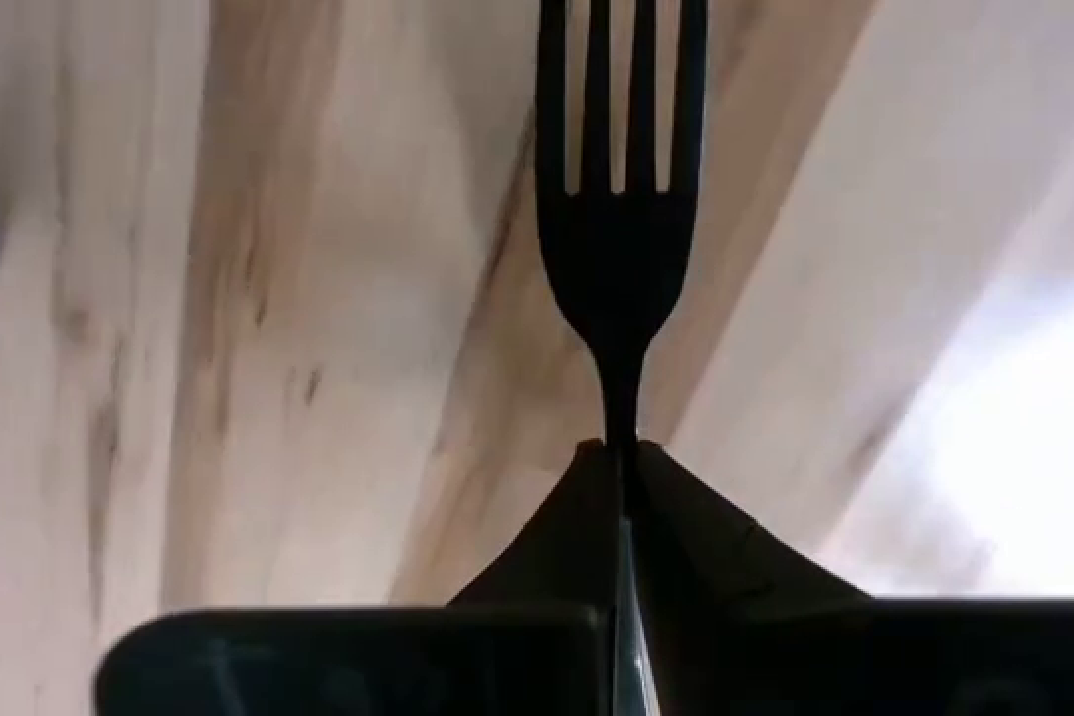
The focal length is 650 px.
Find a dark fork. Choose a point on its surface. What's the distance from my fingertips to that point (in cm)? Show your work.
Where the fingertips would meet: at (629, 468), depth ~ 10.9 cm
Dark fork: at (615, 235), depth ~ 9.5 cm
Forward = object depth - fingertip depth = 9.5 - 10.9 = -1.4 cm
Right of the fingertips ~ -0.3 cm
Down from the fingertips ~ -3.6 cm
Straight-line distance = sqrt(forward**2 + right**2 + down**2) = sqrt((-1.4)**2 + (-0.3)**2 + (-3.6)**2) = 3.9 cm
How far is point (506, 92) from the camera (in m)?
0.095
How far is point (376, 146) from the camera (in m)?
0.096
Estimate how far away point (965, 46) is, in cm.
9.9
